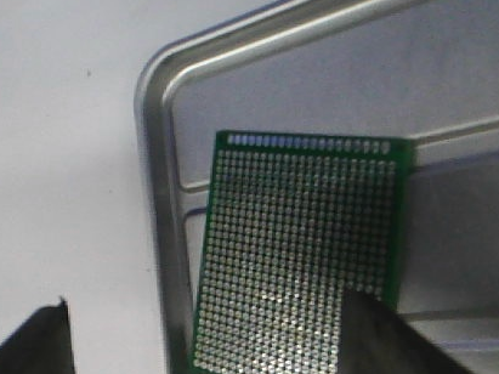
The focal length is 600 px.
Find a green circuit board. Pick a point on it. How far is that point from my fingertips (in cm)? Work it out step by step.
Where the fingertips would meet: pixel (208, 344), depth: about 11.7 cm
Green circuit board: pixel (302, 227), depth: about 16.8 cm
Ahead = object depth - fingertip depth = 16.8 - 11.7 = 5.1 cm
Right of the fingertips: about 2.8 cm
Down from the fingertips: about -1.9 cm
Straight-line distance = sqrt(ahead^2 + right^2 + down^2) = sqrt(5.1^2 + 2.8^2 + (-1.9)^2) = 6.1 cm
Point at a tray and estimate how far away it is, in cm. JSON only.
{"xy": [446, 45], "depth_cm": 15.2}
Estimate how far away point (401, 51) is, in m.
0.16
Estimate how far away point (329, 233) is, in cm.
16.4
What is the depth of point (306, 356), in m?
0.17
